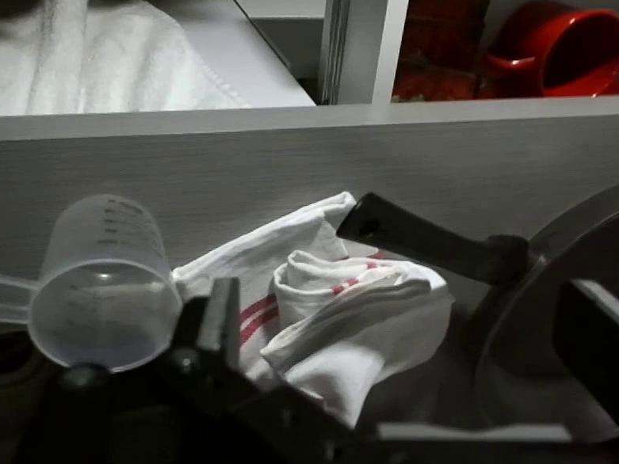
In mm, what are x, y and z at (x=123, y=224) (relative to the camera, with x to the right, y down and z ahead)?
(-107, -4, 331)

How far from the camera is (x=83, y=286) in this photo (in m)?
0.388

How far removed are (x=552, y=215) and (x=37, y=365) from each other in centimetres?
56.6

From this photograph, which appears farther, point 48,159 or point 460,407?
point 460,407

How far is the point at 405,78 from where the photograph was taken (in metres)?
0.552

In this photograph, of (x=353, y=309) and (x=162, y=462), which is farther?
(x=353, y=309)

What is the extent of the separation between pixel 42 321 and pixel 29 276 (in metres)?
0.077

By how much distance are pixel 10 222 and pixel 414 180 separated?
27.4 centimetres

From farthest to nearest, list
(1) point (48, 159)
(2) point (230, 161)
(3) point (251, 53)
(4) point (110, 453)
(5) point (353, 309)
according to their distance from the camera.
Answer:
(3) point (251, 53), (5) point (353, 309), (2) point (230, 161), (1) point (48, 159), (4) point (110, 453)

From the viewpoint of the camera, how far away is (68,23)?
20.61 inches

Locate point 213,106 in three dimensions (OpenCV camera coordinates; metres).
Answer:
(-0.074, -0.097, 0.445)

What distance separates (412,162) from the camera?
16.37 inches

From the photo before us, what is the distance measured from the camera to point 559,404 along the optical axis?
0.614 m

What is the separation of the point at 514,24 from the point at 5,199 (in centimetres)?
46.9

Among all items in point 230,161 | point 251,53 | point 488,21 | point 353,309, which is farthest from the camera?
point 251,53

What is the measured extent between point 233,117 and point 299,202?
0.074 meters

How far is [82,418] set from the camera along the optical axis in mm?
95

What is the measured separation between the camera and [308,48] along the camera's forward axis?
64.5cm

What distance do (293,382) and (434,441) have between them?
33.6cm

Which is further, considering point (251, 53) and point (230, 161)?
point (251, 53)

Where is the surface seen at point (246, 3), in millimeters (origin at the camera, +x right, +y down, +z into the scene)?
(-88, -317, 803)

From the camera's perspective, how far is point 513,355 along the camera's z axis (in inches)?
22.52

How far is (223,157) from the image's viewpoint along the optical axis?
372 millimetres
